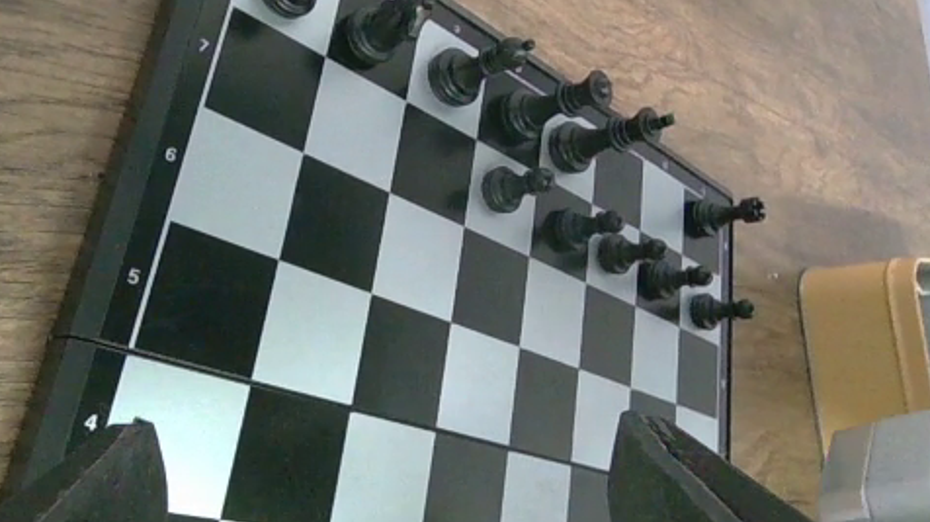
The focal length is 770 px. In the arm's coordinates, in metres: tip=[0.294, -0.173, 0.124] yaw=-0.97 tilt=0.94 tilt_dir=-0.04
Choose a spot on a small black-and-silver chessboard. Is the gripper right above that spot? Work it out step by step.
Small black-and-silver chessboard: pixel (383, 386)
Spot straight below the gripper: (85, 433)
Error right in the picture: about 0.077 m
Error up in the picture: about 0.011 m
Picture right, in the arm's axes = (cos(yaw), sin(yaw)) = (cos(-0.97), sin(-0.97)) = (0.565, -0.825)
Picture up, in the arm's axes = (-sin(yaw), cos(yaw)) = (0.825, 0.565)
Move = error right * picture right + error up * picture up = 0.077 * (0.565, -0.825) + 0.011 * (0.825, 0.565) = (0.053, -0.057) m
Goal = tip + move = (0.294, -0.173) + (0.053, -0.057) = (0.347, -0.230) m
Length of the move = sqrt(0.053^2 + (-0.057)^2) = 0.078 m
Lined up (within 0.02 m)? 0.078 >= 0.02, so no
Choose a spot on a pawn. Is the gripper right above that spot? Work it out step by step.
Pawn: pixel (505, 188)
Spot straight below the gripper: (85, 433)
Error right in the picture: about 0.123 m
Error up in the picture: about 0.076 m
Picture right, in the arm's axes = (cos(yaw), sin(yaw)) = (cos(-0.97), sin(-0.97)) = (0.565, -0.825)
Picture up, in the arm's axes = (-sin(yaw), cos(yaw)) = (0.825, 0.565)
Move = error right * picture right + error up * picture up = 0.123 * (0.565, -0.825) + 0.076 * (0.825, 0.565) = (0.132, -0.059) m
Goal = tip + move = (0.294, -0.173) + (0.132, -0.059) = (0.426, -0.232) m
Length of the move = sqrt(0.132^2 + (-0.059)^2) = 0.145 m
Lined up (within 0.02 m)? 0.145 >= 0.02, so no
